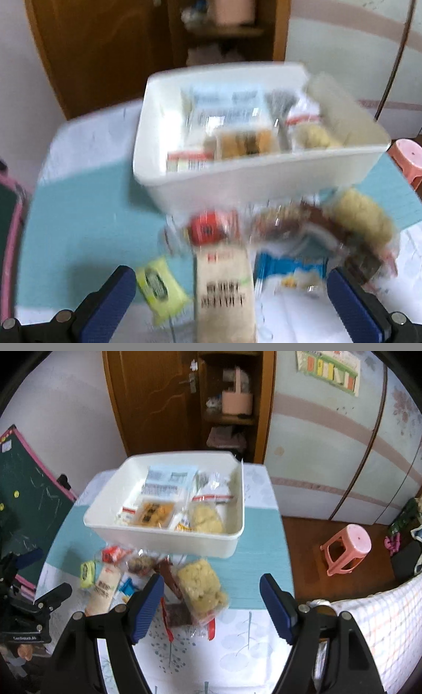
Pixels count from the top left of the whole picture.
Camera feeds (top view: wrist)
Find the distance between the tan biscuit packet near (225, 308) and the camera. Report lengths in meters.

0.189 m

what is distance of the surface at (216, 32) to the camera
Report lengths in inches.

31.2 in

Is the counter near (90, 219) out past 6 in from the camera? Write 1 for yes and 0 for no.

1

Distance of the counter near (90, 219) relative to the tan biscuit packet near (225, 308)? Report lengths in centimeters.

22.0 cm

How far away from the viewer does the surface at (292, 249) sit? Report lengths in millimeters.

236 mm

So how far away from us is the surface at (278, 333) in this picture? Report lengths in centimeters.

17.5 cm

